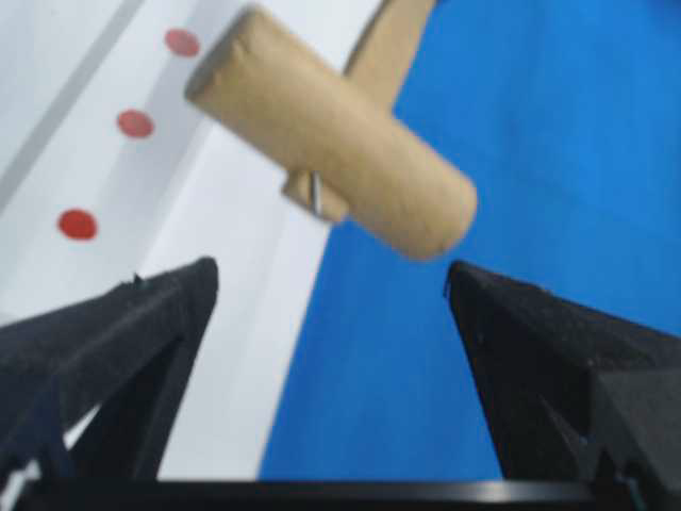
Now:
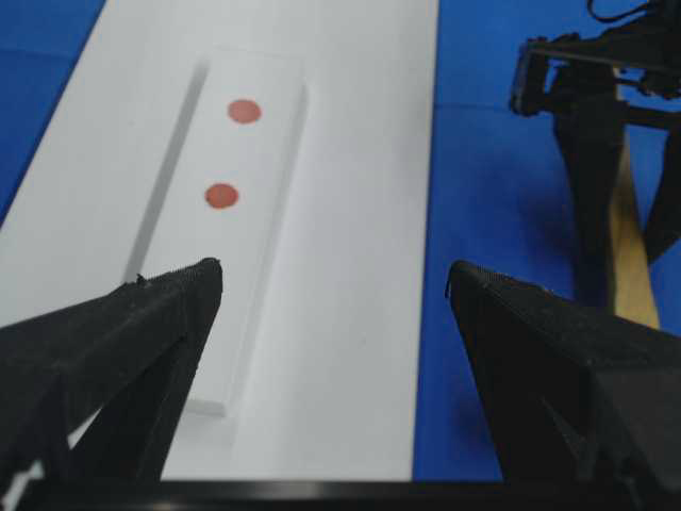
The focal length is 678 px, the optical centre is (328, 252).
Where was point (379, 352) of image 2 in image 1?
[247, 339]
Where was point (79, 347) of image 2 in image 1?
on the gripper
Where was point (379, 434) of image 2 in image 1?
[225, 422]
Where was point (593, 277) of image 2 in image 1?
hidden
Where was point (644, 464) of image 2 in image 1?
on the gripper
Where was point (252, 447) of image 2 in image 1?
hidden
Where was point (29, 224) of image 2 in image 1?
out of view
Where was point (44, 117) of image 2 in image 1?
out of view
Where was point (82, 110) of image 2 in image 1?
out of view
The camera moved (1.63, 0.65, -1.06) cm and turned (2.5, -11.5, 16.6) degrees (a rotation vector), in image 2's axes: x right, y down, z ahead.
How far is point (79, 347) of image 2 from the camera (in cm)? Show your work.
In image 1: it moves with the camera, so can't triangulate
Depth by eye ≈ 10.1 cm
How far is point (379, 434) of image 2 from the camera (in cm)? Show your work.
In image 1: (225, 422)
Lens distortion: small
Without the rotation = (225, 422) rotated by (-2.5, 11.5, -16.6) degrees = (417, 456)
Parallax in x = 417 - 379 = 38 px
Pixels from centre = 417 - 328 = 89 px
Depth = (focal length * move right - pixels from centre * move ahead) / parallax = (678 * 1.63 - 89 * (-1.06)) / 38 = (1105.14 - (-94.34)) / 38 = 1199.48 / 38 = 31.6 cm
